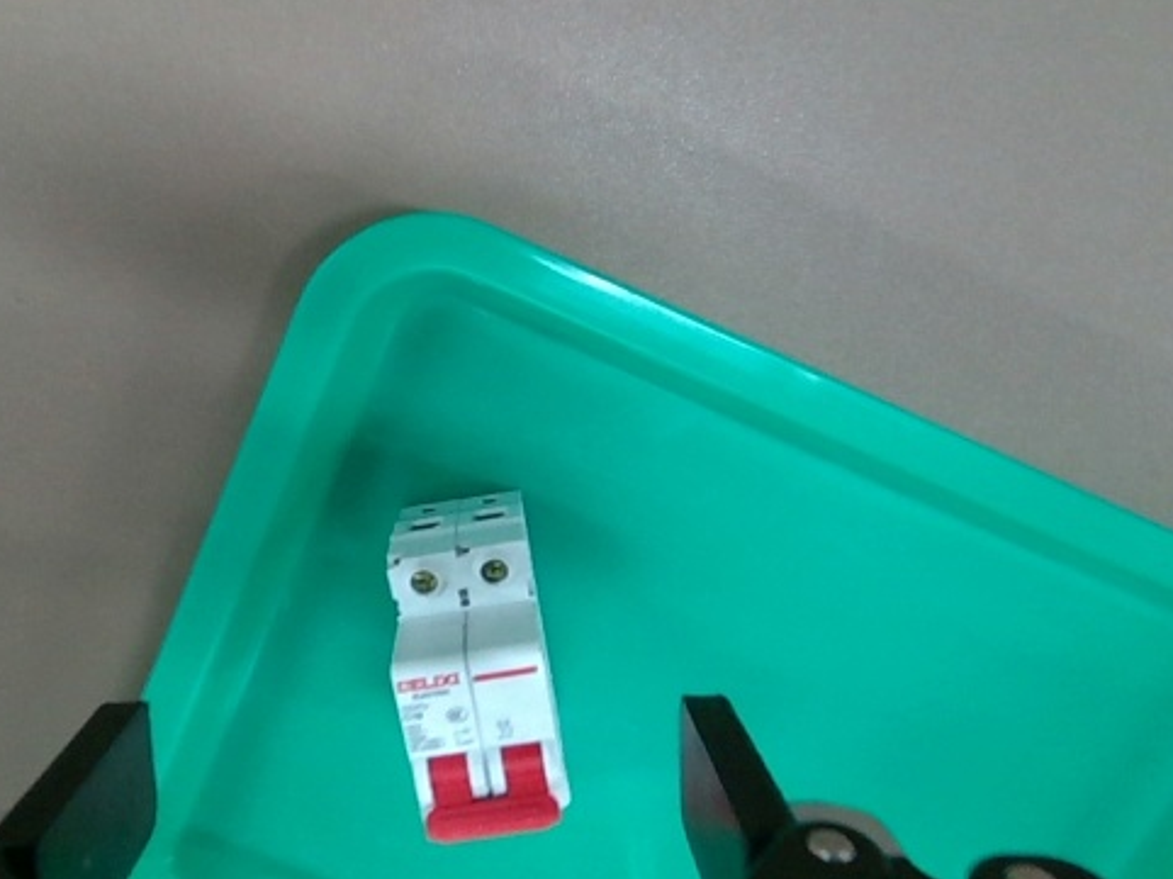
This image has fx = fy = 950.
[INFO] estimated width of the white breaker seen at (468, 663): 1.4 in
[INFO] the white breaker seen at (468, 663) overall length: 3.4 in
